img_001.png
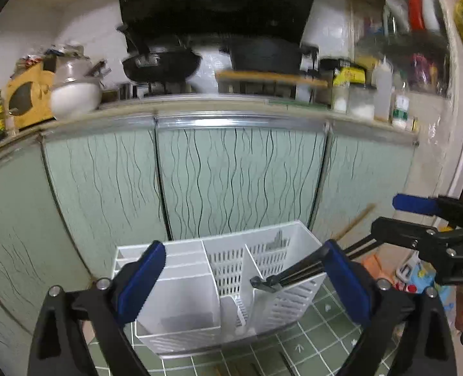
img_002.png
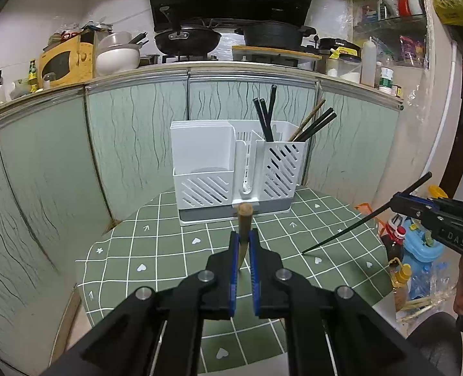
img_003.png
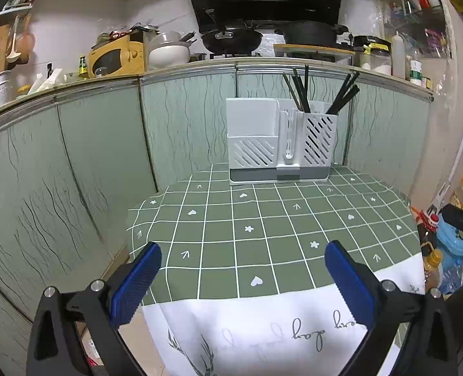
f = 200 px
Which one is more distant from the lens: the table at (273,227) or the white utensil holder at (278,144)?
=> the white utensil holder
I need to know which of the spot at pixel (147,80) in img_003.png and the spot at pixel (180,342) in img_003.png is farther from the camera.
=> the spot at pixel (147,80) in img_003.png
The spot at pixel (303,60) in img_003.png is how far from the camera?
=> 58.7 centimetres
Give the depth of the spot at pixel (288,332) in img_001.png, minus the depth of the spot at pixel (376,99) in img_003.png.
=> -29.9 centimetres
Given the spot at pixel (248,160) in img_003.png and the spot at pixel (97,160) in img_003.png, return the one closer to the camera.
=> the spot at pixel (248,160) in img_003.png
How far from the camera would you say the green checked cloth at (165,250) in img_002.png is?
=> 31.8 centimetres
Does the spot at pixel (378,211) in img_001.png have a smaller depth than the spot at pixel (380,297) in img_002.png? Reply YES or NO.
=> NO
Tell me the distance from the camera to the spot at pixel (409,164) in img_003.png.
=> 63.8 centimetres
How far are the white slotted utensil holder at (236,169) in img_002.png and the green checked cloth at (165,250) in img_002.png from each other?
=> 18.9 centimetres
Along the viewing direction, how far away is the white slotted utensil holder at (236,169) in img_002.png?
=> 34.9 centimetres
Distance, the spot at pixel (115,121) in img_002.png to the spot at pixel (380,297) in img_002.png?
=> 92.4 centimetres
